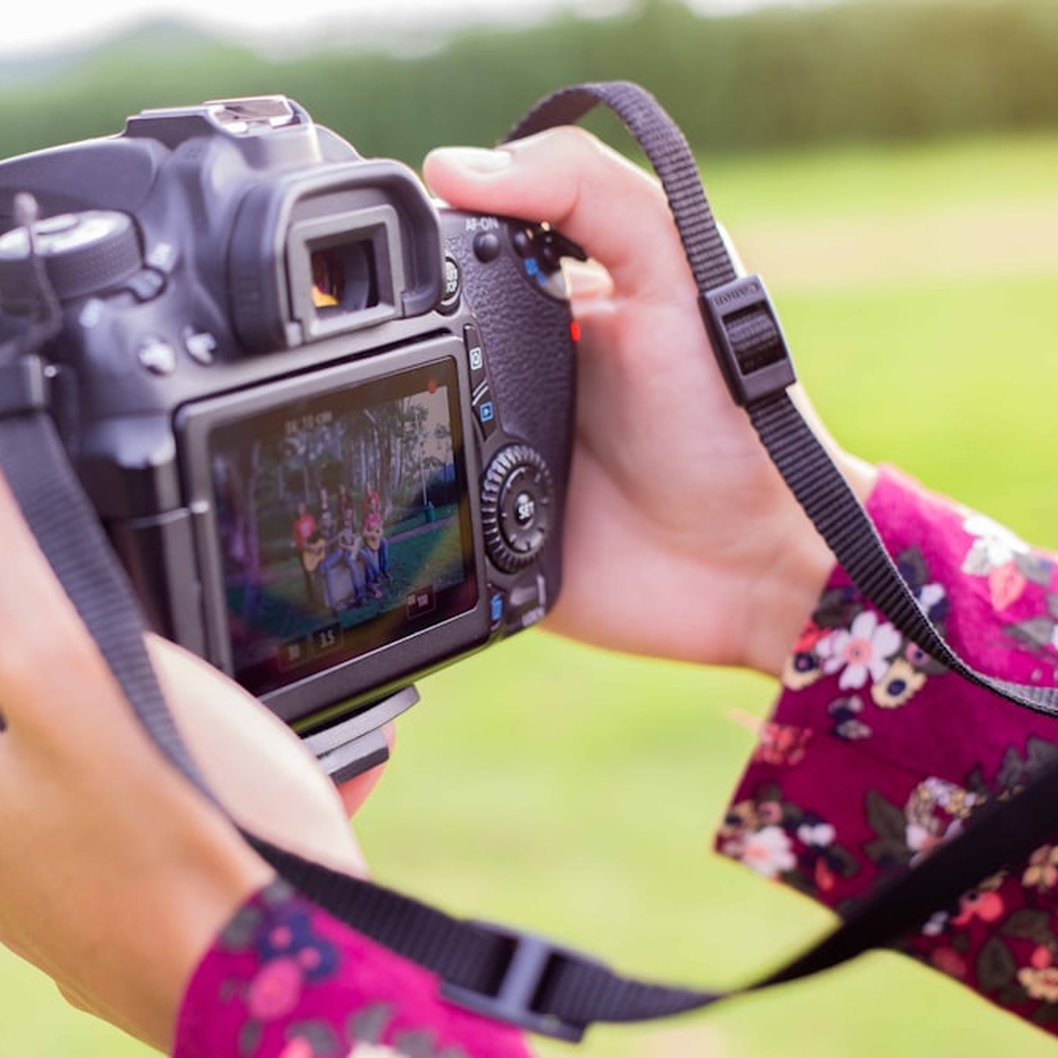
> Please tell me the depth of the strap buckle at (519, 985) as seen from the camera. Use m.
about 0.372 m
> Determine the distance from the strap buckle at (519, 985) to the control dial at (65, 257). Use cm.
about 14.3 cm
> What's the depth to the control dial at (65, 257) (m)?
about 0.405 m
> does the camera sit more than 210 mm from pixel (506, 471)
yes
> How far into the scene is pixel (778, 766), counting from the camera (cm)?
about 49.2 cm
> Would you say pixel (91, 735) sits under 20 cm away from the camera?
no
